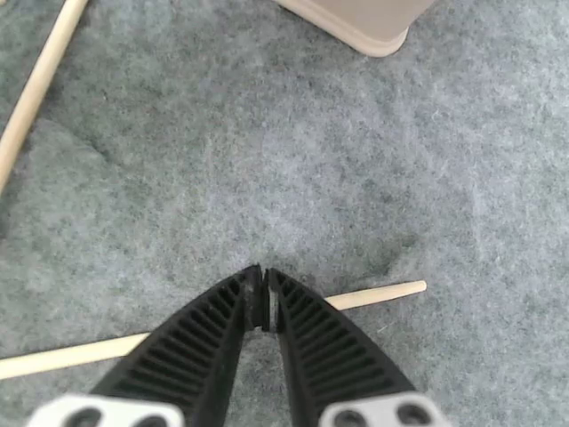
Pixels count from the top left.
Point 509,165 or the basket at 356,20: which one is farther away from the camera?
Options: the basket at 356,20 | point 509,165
point 509,165
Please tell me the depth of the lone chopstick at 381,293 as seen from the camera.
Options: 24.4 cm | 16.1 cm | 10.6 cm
16.1 cm
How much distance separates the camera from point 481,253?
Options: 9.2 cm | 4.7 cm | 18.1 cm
18.1 cm
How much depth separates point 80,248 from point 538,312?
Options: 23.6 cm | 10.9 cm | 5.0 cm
5.0 cm
